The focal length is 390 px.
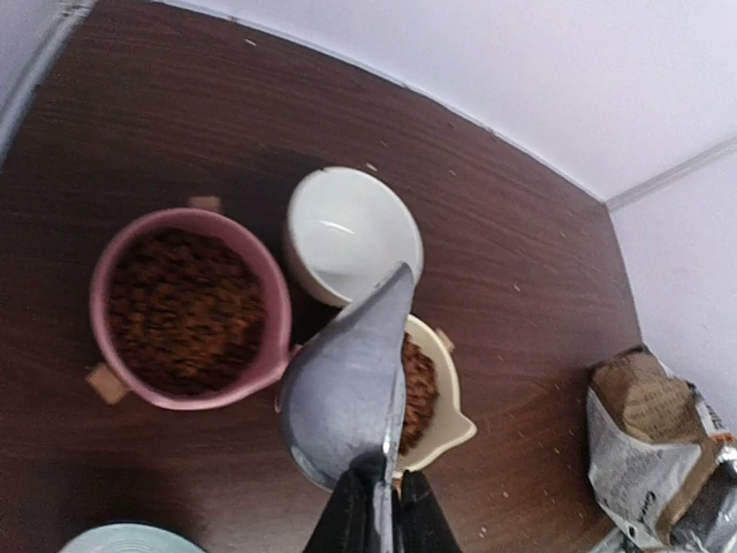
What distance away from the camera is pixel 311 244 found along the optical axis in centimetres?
31.9

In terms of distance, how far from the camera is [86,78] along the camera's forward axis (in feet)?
0.835

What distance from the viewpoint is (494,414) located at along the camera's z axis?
0.408 metres

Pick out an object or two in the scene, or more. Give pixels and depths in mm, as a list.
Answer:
- scoop [347,386]: 97 mm
- pink bowl [98,289]: 185 mm

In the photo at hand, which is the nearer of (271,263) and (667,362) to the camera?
(271,263)

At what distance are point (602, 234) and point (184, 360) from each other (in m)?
0.877

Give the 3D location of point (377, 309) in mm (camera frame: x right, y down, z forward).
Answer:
(-1, 7, 120)

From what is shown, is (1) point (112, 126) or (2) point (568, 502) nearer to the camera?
(1) point (112, 126)

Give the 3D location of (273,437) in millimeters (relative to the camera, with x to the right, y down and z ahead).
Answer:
(-79, 112, 270)

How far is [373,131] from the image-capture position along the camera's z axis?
440 millimetres

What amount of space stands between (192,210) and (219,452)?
16.9 cm

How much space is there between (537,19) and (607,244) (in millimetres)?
552

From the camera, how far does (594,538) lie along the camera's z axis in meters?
0.456

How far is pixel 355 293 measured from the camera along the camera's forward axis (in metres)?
0.322

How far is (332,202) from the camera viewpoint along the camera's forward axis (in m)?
0.318

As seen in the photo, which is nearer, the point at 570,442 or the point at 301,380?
the point at 301,380

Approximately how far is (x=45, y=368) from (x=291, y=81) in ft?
1.234

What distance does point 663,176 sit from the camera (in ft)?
2.542
